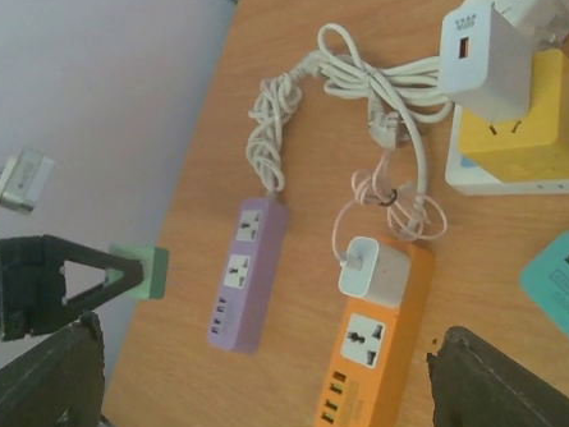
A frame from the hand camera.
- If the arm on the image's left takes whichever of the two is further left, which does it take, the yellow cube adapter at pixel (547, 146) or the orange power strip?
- the orange power strip
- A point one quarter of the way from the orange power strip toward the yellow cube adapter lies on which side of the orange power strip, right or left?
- right
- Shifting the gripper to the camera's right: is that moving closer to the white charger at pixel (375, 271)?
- yes
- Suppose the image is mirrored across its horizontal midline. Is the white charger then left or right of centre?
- right
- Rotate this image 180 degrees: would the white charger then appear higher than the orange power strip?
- no
